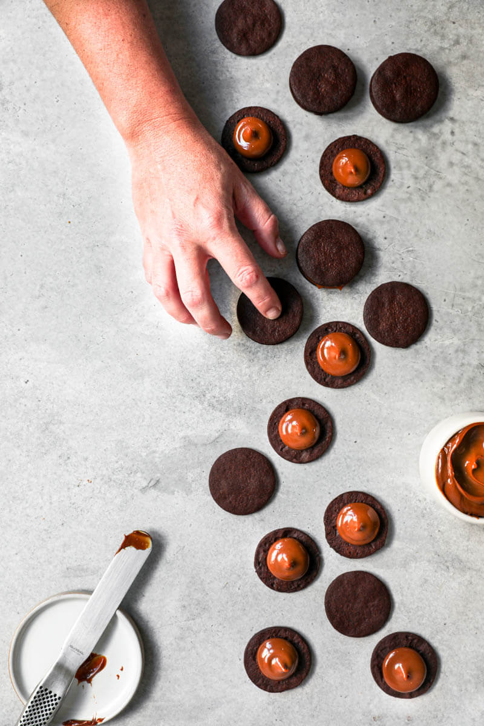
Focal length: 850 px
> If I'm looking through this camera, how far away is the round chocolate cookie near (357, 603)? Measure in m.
about 0.66 metres
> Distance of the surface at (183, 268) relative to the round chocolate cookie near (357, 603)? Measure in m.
about 0.29 metres
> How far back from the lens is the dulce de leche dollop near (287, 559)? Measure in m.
about 0.65 metres
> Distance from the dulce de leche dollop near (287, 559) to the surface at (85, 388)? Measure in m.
about 0.21 metres
